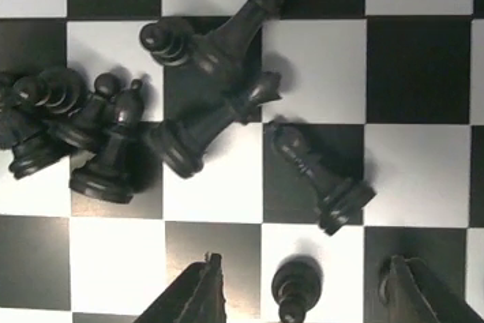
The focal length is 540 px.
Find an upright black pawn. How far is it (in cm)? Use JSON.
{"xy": [293, 290], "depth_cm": 15.6}
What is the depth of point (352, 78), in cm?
16.3
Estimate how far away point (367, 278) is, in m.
0.17
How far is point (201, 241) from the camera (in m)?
0.17
